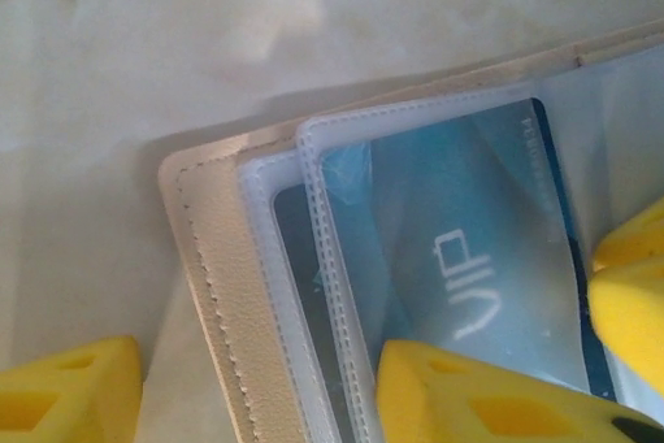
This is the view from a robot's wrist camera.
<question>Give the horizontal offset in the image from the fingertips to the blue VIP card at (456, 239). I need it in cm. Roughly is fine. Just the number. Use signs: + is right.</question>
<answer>+4</answer>
